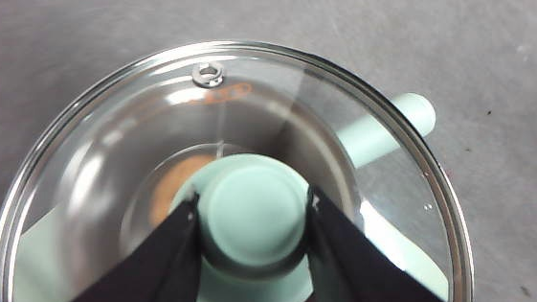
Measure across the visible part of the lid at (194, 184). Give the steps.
Physical size ≈ 15.5 cm
Edge pixels: (12, 184), (448, 184)
Size in the image = 448 − 12 = 436 px
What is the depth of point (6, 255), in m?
0.139
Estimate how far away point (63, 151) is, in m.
0.156
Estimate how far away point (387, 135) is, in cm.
17.5
